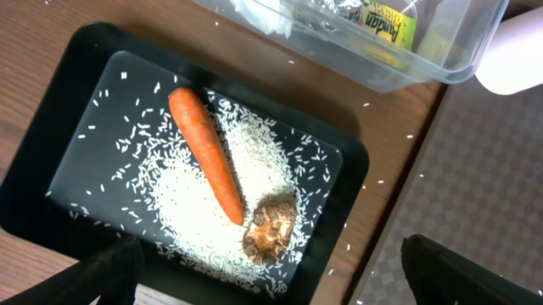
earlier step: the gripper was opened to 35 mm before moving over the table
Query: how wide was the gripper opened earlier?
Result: 35 mm
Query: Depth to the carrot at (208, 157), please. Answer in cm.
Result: about 24.5 cm
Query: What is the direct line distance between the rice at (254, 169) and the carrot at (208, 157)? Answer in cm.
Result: about 4.9 cm
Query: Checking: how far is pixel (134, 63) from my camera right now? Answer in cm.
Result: about 26.0 cm
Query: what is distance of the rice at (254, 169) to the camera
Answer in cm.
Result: about 27.0 cm
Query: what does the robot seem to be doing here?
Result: it seems to be moving food items into or out of a black tray.
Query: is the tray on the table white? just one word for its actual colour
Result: black
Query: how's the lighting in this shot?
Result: fairly bright, with some soft shadows
